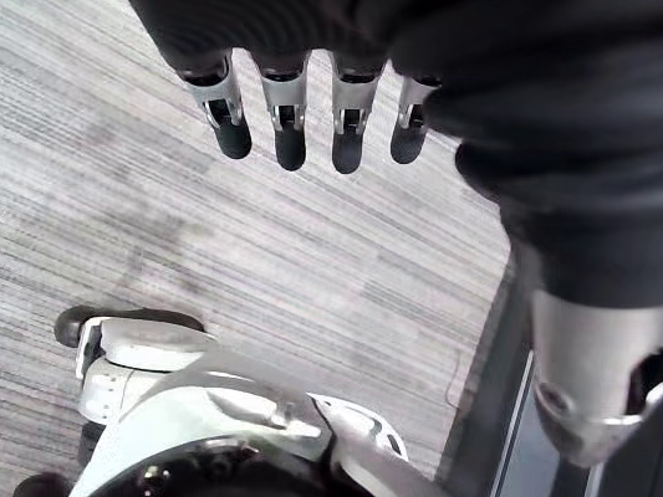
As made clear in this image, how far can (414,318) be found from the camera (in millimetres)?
692

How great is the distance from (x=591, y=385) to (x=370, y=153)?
64.0 cm

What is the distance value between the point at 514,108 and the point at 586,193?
0.060ft

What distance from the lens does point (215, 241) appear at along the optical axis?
22.98 inches

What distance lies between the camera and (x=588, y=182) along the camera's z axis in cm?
6.0

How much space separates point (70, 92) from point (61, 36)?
0.079 meters

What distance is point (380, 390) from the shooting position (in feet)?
2.156

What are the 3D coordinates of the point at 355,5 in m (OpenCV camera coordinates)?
(0.004, -0.041, 0.065)

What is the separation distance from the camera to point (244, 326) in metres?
0.591

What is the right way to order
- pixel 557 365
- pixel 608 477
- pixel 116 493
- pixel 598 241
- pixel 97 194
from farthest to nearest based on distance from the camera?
pixel 608 477
pixel 97 194
pixel 116 493
pixel 557 365
pixel 598 241

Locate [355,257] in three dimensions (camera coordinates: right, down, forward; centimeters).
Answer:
(4.2, 1.7, 66.2)

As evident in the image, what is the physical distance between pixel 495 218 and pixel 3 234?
81.3cm

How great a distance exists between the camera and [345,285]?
65.2cm

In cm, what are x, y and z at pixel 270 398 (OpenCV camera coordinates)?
(-2.6, 6.4, 16.0)

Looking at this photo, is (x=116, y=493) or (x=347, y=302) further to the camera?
(x=347, y=302)

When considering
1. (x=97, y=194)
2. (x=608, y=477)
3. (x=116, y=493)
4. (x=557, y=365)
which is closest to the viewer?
(x=557, y=365)

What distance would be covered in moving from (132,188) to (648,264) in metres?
0.600

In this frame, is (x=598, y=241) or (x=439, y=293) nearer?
(x=598, y=241)

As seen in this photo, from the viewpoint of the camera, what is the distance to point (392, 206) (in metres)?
0.697

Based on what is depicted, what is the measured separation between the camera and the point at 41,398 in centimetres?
50.0

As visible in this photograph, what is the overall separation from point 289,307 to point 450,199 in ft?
1.246

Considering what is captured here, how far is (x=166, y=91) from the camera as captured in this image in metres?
0.573

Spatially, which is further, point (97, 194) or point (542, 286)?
point (97, 194)
